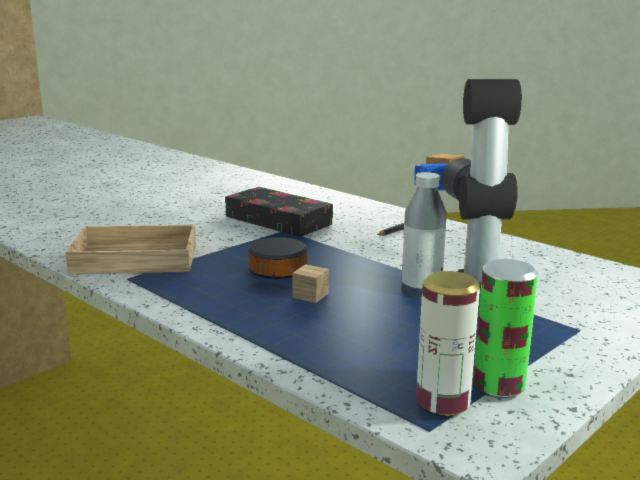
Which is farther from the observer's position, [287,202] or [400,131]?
[400,131]

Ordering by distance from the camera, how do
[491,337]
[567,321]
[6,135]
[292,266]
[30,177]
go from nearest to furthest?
[491,337], [567,321], [292,266], [30,177], [6,135]

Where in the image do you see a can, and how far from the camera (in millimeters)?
(276, 257), 1045 millimeters

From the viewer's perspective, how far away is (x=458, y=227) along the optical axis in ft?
4.216

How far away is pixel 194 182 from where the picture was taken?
1.553 meters

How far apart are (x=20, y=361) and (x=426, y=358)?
203.4 centimetres

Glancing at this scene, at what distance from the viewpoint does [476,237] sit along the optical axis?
3.092ft

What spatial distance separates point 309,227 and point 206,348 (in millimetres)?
415

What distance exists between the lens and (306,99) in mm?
3905

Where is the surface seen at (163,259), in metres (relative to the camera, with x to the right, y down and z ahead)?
(-0.223, 0.028, 1.073)

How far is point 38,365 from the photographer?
2.477 m

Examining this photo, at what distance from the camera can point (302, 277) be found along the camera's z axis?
0.979 meters

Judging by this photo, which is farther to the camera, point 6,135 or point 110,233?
point 6,135

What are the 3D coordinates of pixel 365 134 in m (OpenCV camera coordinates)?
(0.242, -0.561, 4.001)

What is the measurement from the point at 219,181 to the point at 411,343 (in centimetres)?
79.3

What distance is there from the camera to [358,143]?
13.165 ft

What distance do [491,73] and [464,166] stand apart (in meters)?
3.069

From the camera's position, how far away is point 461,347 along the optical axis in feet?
2.304
